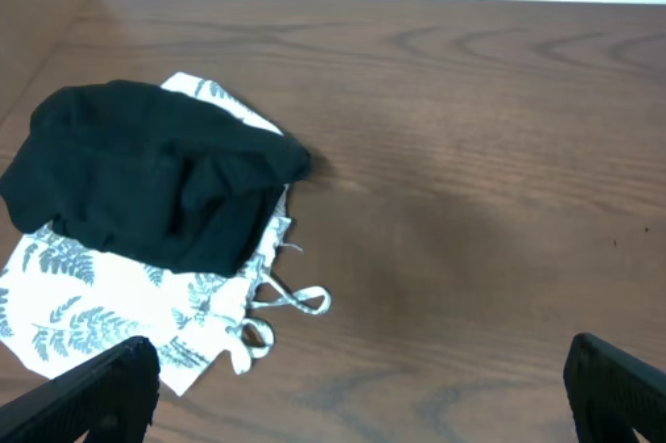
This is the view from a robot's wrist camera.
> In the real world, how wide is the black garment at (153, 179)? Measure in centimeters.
15
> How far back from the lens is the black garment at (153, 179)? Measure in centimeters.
34
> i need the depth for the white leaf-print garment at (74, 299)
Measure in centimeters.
36
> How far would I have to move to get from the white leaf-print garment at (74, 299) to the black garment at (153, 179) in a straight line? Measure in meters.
0.13
